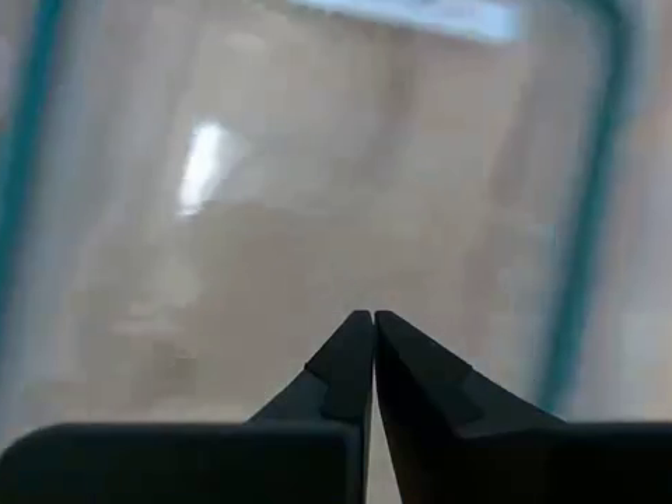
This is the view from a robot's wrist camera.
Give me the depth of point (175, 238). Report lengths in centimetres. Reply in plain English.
In camera coordinates, point (175, 238) has a depth of 13.4cm.

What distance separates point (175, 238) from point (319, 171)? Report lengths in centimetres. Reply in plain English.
The segment joining point (175, 238) and point (319, 171) has a length of 4.8cm.

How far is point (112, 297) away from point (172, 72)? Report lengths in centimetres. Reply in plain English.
Measured point to point, point (112, 297) and point (172, 72) are 6.8cm apart.

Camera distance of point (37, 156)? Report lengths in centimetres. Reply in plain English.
Relative to the camera, point (37, 156) sits at a depth of 12.6cm.

